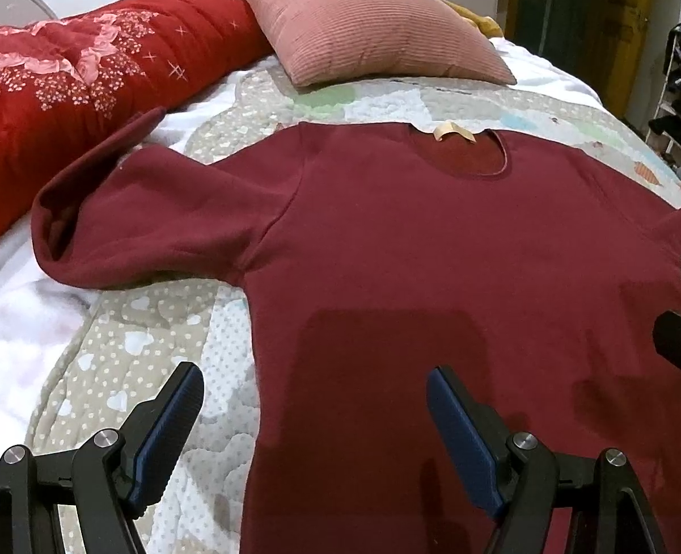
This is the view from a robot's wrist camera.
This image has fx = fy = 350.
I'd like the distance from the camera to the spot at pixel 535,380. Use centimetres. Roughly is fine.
17 centimetres
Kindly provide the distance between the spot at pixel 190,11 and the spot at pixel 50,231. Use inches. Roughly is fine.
17 inches
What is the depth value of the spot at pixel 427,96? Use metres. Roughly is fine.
0.41 metres
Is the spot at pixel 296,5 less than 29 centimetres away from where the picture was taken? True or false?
false
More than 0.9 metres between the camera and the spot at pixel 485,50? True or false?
false
